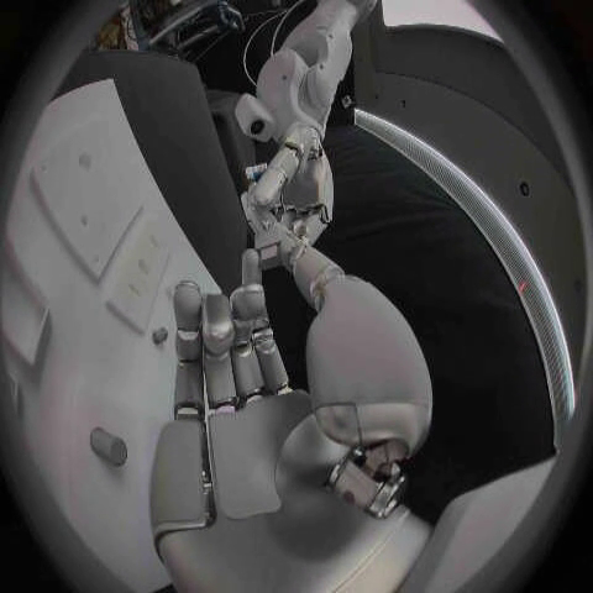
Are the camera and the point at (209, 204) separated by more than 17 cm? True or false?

true

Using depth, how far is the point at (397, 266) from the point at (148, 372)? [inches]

The distance of the point at (397, 266) from the point at (148, 372) is about 40.0 in.

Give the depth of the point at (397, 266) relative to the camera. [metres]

The distance between the lens and the point at (397, 266) is 0.807 m.

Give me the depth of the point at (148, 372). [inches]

Measured from the camera, the point at (148, 372) is 5.4 in away.

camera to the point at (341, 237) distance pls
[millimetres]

The point at (341, 237) appears at a camera distance of 963 mm.

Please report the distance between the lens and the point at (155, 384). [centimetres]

From the viewpoint of this photo, the point at (155, 384) is 14.0 cm away.

